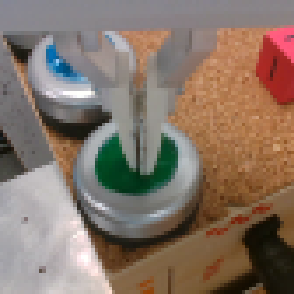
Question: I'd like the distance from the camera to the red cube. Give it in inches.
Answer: 9.4 inches

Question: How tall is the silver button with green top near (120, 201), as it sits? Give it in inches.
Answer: 1.5 inches

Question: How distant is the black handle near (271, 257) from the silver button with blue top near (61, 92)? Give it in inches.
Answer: 6.6 inches

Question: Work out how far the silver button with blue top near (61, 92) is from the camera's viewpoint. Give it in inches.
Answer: 8.2 inches

